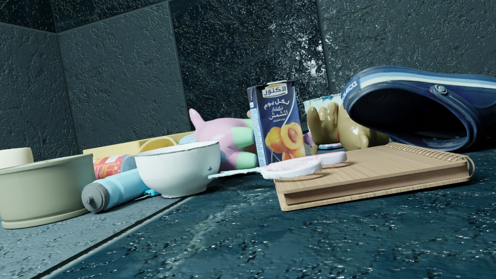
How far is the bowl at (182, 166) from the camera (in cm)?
55.0
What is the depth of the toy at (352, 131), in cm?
64.9
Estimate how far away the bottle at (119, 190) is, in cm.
55.3
